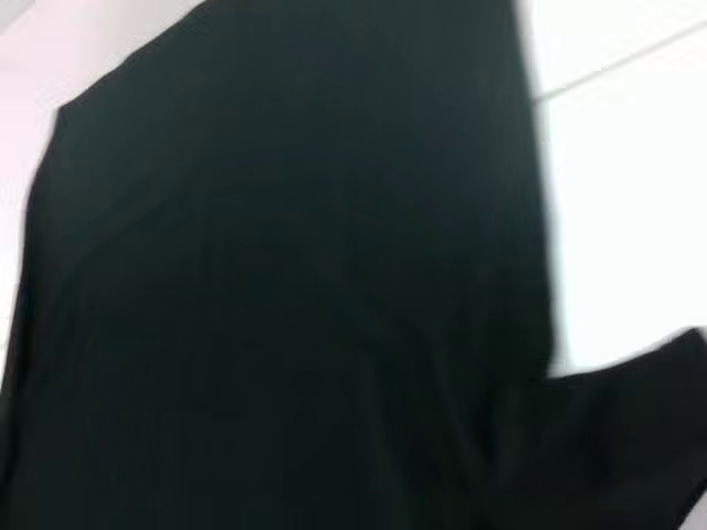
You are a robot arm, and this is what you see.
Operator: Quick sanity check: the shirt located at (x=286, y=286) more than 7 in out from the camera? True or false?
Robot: True.
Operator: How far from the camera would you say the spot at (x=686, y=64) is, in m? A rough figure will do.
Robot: 0.30 m.
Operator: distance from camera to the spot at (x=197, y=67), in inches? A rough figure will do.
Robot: 23 in.
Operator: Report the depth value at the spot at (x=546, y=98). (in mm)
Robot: 343 mm.
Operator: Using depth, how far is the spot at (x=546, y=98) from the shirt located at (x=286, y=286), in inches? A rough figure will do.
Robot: 7 in.
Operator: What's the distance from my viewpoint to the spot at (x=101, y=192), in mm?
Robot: 602 mm.
